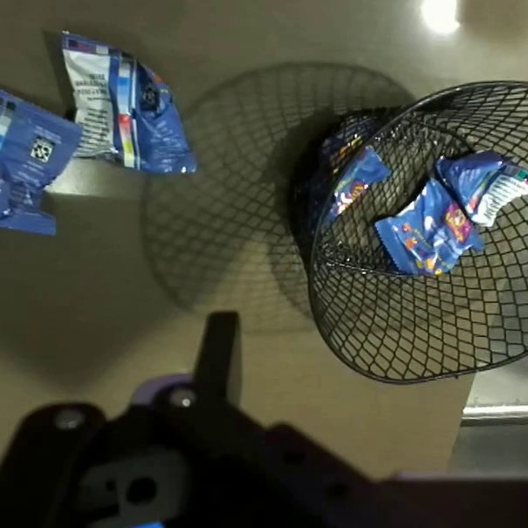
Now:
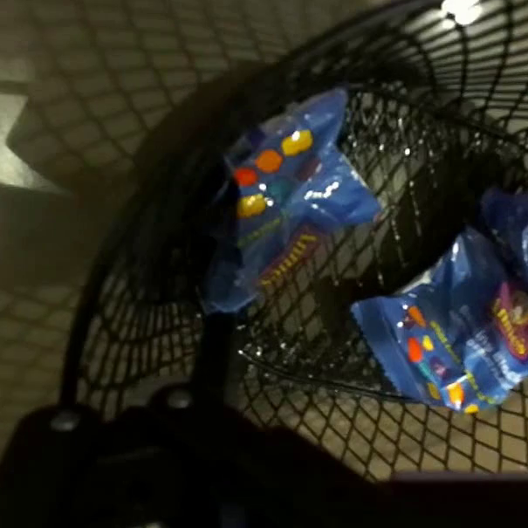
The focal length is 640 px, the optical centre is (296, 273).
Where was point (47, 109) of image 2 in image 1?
[237, 139]
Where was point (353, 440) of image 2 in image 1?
[392, 314]
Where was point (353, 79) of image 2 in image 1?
[375, 108]
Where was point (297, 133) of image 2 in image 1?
[355, 138]
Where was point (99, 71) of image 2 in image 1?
[255, 117]
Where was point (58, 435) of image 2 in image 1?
on the gripper
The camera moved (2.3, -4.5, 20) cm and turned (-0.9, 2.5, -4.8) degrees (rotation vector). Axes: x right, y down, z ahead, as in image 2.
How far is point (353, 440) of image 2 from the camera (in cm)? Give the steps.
In image 1: (392, 314)
Lens distortion: small
Corrected for the turn = (392, 314) rotated by (0.9, -2.5, 4.8) degrees = (360, 310)
Disparity in y = 310 − 440 = -130 px
Pixels from centre = 310 − 273 = 37 px
Depth = (focal length × move down − pixels from centre × move ahead) / disparity = (640 × (-4.5) − 37 × 20) / (-130) = (-2880 − 740) / (-130) = -3620 / (-130) = 27.8 cm
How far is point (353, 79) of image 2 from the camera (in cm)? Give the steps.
In image 1: (375, 108)
Lens distortion: small
Corrected for the turn = (375, 108) rotated by (0.9, -2.5, 4.8) degrees = (361, 104)
Disparity in y = 104 − 79 = 25 px
Pixels from centre = 104 − 273 = -169 px
Depth = (focal length × move down − pixels from centre × move ahead) / disparity = (640 × (-4.5) − (-169) × 20) / 25 = (-2880 − (-3380)) / 25 = 500 / 25 = 20.0 cm
